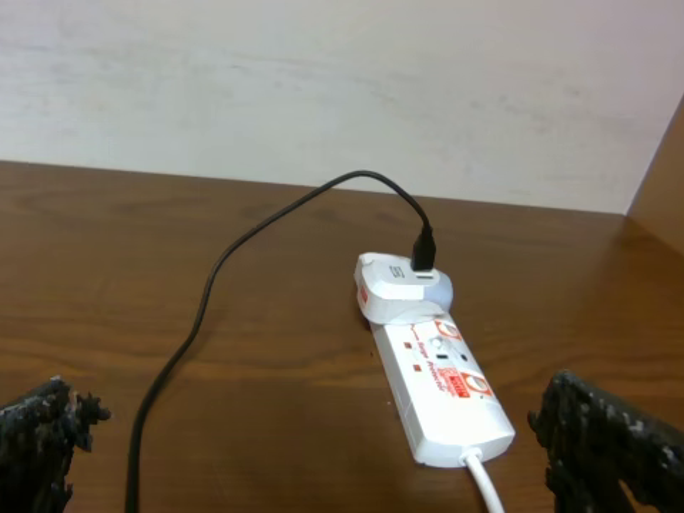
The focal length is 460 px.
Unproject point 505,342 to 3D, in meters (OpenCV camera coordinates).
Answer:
(0.138, 0.074, 0.410)

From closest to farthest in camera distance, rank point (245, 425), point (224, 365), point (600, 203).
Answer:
point (245, 425), point (224, 365), point (600, 203)

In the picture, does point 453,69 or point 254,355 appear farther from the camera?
point 453,69

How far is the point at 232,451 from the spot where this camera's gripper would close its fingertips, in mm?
198

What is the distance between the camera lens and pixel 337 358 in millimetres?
352

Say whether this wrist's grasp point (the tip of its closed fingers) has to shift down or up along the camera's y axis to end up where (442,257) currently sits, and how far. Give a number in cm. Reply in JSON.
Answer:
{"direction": "up", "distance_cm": 3.4}

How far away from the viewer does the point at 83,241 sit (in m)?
0.421

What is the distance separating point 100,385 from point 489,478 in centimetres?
24.5

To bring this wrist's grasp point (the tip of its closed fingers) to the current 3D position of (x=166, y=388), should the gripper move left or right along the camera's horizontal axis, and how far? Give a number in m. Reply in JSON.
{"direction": "left", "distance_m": 0.108}

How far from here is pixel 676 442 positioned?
7.0 centimetres

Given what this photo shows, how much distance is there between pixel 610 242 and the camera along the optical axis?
64.0 cm

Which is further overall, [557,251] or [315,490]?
[557,251]

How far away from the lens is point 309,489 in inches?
10.15

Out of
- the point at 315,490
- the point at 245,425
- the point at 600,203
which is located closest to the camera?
the point at 315,490

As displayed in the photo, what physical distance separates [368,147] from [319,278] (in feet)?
0.797

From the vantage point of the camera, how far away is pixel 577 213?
0.714 meters

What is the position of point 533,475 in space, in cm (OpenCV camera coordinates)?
(11.8, 13.5, 29.7)

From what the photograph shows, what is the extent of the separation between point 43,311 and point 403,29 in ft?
1.566

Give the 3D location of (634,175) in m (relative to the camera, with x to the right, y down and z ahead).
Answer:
(0.416, -0.115, 0.698)

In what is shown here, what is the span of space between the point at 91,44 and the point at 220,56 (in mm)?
144

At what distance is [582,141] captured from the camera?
0.657 meters

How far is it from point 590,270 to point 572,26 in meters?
0.290

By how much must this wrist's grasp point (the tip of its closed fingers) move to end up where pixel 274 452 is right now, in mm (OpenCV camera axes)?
(-31, 83, 179)

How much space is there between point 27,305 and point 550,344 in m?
0.434

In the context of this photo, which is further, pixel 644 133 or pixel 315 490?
pixel 644 133

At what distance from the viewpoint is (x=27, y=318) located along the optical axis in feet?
1.063

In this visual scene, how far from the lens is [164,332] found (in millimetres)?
339
